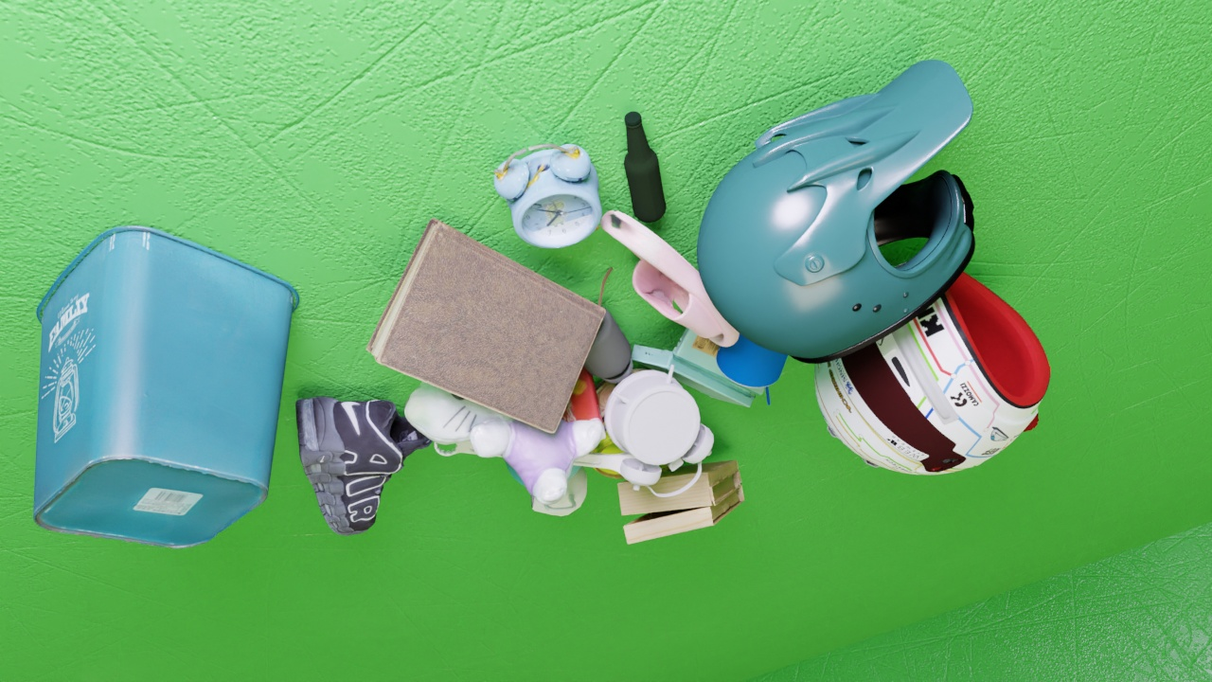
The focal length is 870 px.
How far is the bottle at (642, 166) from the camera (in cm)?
79.7
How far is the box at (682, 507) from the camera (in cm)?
123.9
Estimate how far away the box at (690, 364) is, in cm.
109.8
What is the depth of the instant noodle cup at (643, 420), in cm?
113.2
